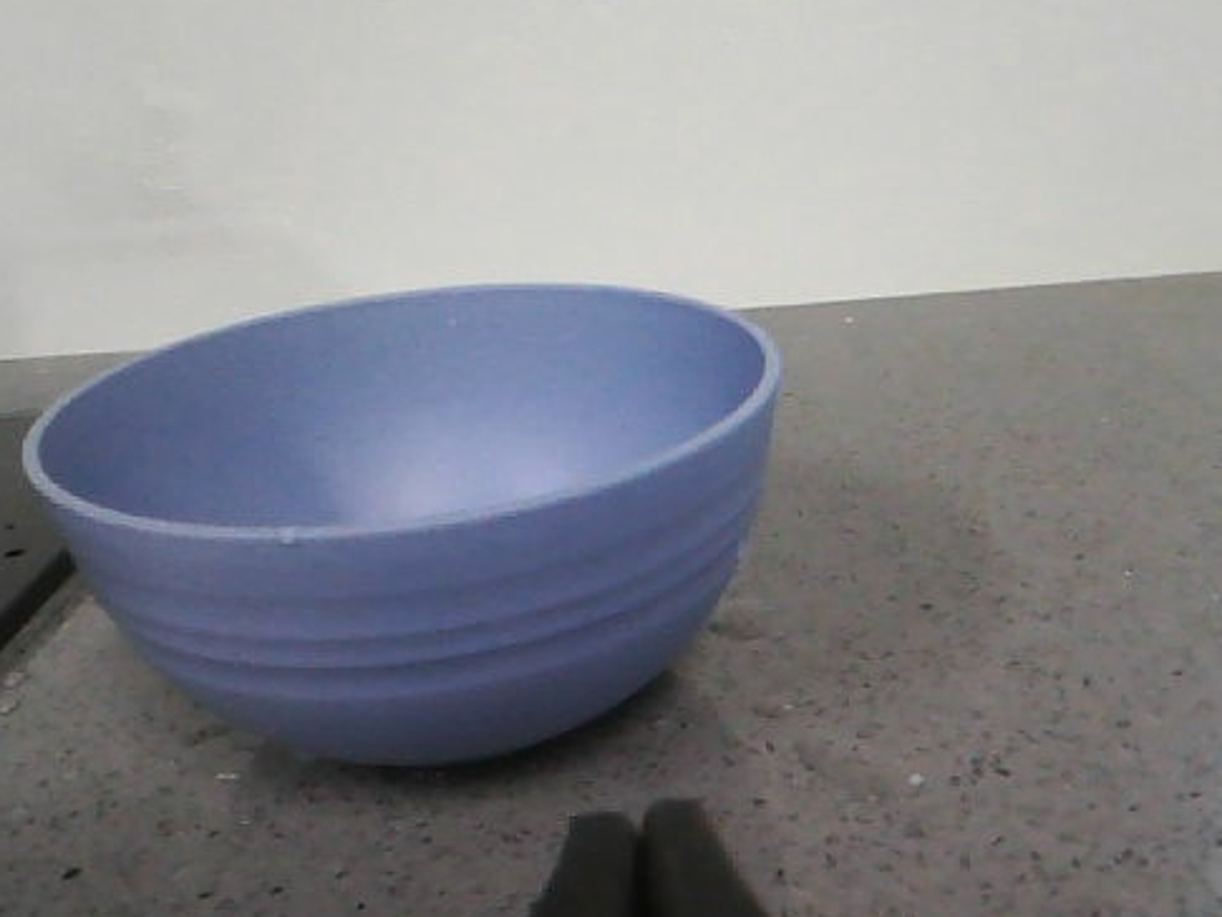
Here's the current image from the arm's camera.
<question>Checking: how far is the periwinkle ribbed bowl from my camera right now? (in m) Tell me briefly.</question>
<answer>Estimated at 0.188 meters.</answer>
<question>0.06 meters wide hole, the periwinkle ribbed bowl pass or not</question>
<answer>No</answer>
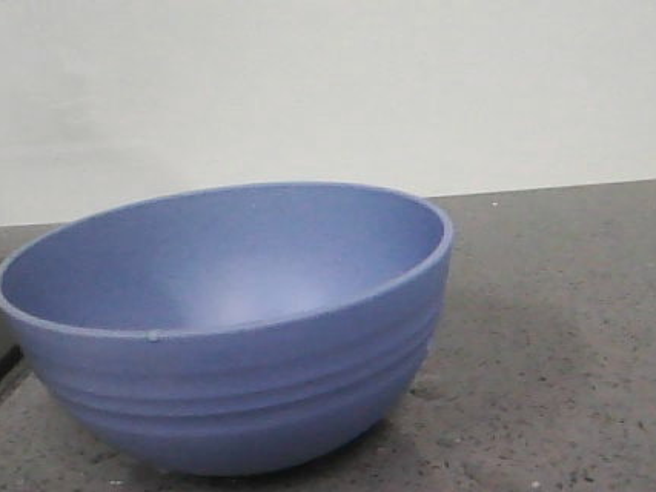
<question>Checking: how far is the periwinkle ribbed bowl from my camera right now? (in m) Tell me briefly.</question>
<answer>Estimated at 0.189 meters.</answer>
